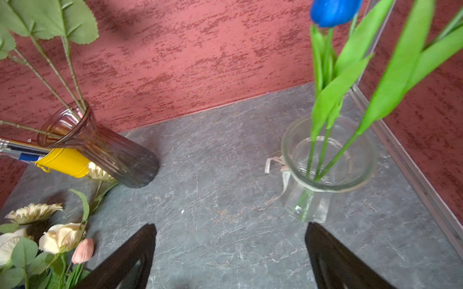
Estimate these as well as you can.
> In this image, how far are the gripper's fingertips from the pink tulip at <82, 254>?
44.6 cm
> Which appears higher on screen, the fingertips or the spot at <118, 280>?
the fingertips
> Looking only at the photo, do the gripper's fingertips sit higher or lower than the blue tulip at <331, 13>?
lower
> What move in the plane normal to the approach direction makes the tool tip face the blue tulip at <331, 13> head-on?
right by 8.3 cm and up by 11.6 cm
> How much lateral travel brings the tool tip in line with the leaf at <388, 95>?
right by 13.7 cm
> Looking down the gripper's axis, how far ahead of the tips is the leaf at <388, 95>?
8.1 cm
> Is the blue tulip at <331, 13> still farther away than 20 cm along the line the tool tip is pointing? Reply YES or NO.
NO
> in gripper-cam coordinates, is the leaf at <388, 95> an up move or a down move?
up
